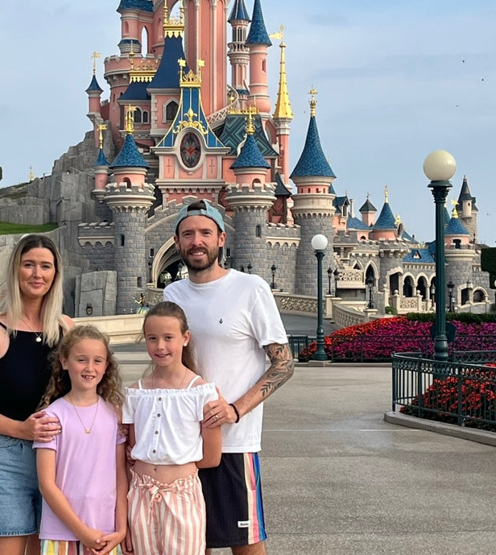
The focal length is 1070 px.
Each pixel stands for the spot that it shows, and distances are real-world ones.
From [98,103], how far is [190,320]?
74.3 metres

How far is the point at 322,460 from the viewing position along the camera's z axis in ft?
34.8

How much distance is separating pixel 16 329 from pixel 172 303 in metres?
0.63

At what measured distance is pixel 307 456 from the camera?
10.9 m

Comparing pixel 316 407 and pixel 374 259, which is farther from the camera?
pixel 374 259

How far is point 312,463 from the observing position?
1038 cm

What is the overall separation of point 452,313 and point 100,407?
102 feet

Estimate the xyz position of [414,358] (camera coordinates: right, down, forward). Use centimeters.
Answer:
(231, 112, 1518)

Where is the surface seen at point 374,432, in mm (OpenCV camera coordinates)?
(1516, 1850, 13075)

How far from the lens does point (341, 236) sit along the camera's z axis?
67344mm

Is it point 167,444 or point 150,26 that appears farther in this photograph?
point 150,26

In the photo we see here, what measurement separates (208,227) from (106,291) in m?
54.4

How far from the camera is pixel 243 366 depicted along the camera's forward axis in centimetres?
445

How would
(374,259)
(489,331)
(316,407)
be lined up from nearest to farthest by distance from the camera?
(316,407) → (489,331) → (374,259)

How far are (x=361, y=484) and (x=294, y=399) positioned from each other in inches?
318

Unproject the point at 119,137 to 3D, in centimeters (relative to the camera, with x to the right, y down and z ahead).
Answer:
(-868, -948, 7200)

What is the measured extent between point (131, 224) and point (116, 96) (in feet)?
61.7

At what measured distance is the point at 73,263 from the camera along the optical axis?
205 ft

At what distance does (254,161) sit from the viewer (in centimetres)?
5932

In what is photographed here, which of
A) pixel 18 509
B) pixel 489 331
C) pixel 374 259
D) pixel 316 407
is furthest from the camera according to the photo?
pixel 374 259

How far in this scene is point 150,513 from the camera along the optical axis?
4.09 meters

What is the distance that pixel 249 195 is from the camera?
2319 inches

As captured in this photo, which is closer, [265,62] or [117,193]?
[117,193]
